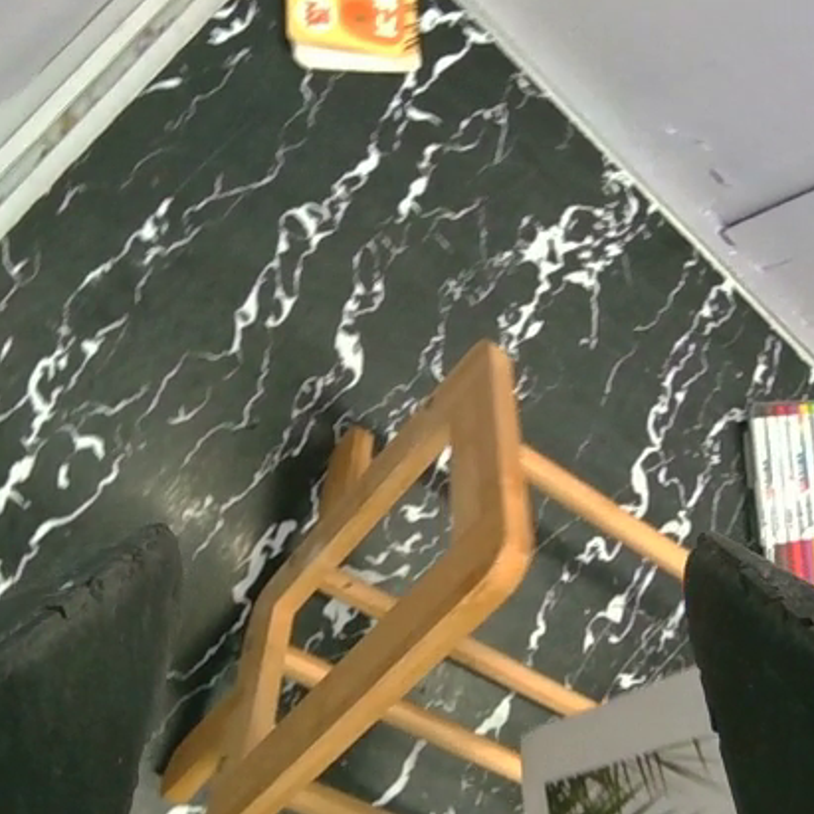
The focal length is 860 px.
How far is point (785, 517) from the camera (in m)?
0.620
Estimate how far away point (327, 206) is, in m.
0.503
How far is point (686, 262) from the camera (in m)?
0.617
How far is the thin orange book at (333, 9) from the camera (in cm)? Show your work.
True size ≈ 8.1 cm
Edges: (286, 9), (416, 9)
Size in the image = 416 - 286 = 130 px
Depth = focal length × true size / size in the image = 860 × 8.1 / 130 = 53.6 cm
